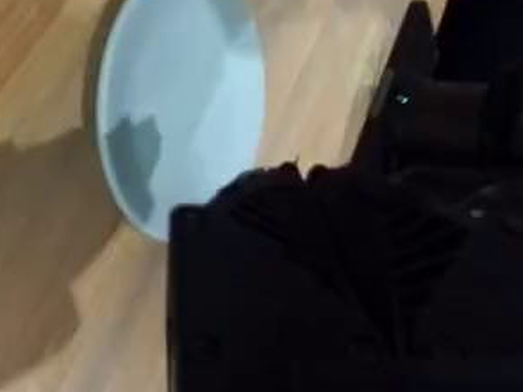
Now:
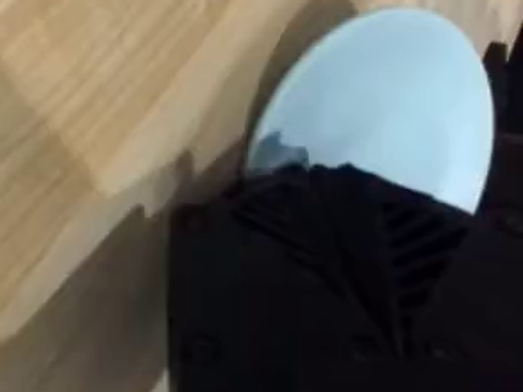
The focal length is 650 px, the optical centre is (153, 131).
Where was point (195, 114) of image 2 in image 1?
[47, 96]
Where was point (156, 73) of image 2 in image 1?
out of view
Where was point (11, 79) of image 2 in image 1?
out of view
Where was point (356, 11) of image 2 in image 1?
out of view
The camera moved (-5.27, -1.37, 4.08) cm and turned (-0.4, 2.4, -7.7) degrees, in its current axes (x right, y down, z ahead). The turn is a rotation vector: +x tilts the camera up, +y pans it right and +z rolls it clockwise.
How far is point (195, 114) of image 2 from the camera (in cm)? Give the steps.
Match in image 1: (47, 96)
Lens distortion: small
Without the rotation = (47, 96) rotated by (0.4, -2.4, 7.7) degrees = (25, 75)
Parallax in x = 25 − 195 = -170 px
Pixels from centre = 25 − 153 = -128 px
Depth = (focal length × move right − pixels from centre × move ahead) / parallax = (650 × (-5.27) − (-128) × 4.08) / (-170) = (-3425.5 − (-522.24)) / (-170) = -2903.26 / (-170) = 17.1 cm
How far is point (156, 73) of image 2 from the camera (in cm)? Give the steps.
Match in image 1: out of view, so can't triangulate
Estimated depth ≈ 15.3 cm
